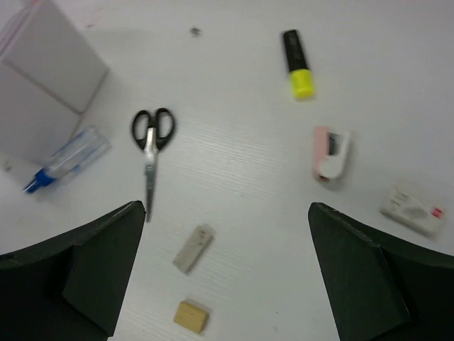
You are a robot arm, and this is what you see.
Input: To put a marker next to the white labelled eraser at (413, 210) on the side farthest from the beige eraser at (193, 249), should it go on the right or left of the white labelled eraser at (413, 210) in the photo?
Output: Right.
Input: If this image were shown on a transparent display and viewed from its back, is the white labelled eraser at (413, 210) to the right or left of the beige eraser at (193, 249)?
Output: Left.
